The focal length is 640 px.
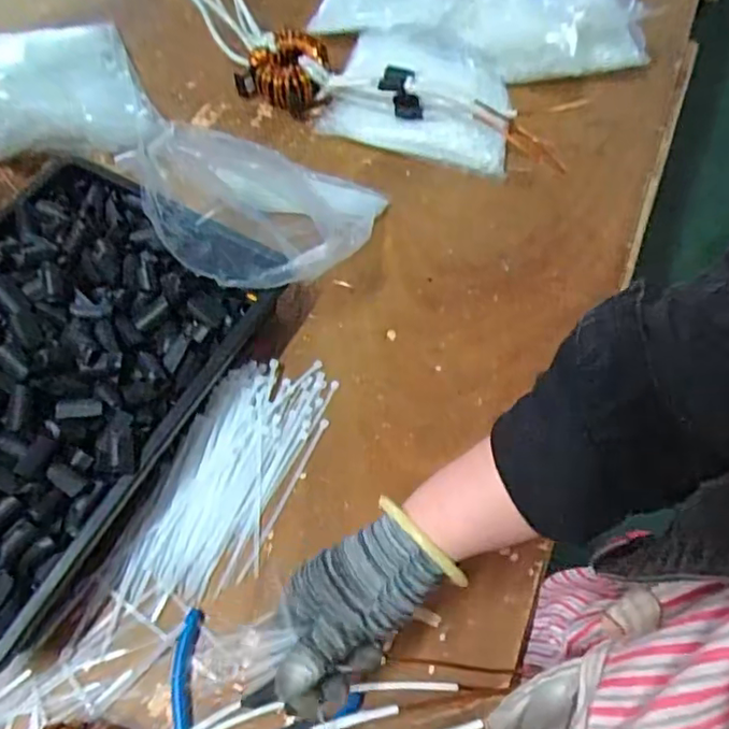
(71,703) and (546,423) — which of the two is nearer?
(546,423)

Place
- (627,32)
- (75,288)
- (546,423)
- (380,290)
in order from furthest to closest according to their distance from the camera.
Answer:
1. (627,32)
2. (380,290)
3. (75,288)
4. (546,423)

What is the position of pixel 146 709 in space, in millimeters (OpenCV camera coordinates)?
(-149, 236, 438)

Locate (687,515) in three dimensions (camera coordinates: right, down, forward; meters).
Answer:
(0.119, 0.056, 0.236)

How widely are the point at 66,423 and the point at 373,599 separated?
9.80 inches

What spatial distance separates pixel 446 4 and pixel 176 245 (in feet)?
1.42

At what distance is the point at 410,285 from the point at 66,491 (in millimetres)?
347

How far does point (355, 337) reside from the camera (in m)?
0.59

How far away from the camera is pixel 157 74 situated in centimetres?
72.0

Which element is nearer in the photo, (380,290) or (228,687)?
(228,687)

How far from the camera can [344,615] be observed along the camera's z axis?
1.185ft

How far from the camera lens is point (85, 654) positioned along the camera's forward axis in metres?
0.45

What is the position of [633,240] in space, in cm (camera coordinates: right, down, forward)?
(28.8, -13.3, 68.5)

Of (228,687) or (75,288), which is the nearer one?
(228,687)

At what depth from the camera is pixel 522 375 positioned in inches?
23.05

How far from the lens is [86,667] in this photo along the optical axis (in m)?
0.44

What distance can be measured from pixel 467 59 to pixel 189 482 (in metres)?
0.52

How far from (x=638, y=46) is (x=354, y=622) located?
74.2cm

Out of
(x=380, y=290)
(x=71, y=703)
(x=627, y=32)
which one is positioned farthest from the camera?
(x=627, y=32)

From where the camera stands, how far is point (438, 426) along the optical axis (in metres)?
0.56

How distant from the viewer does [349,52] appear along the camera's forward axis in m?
0.75

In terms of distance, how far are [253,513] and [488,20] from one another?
0.58 m

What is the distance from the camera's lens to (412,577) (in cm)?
35.9
